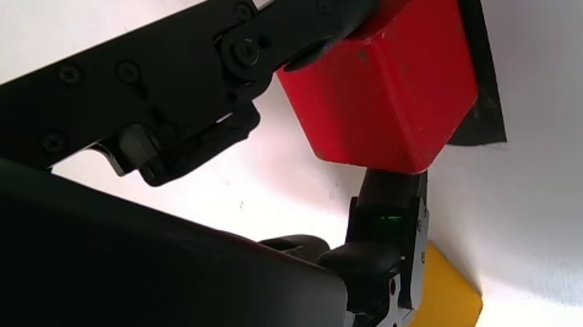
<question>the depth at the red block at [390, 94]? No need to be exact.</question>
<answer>13 cm</answer>
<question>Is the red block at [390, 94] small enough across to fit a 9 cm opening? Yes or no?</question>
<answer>Yes</answer>
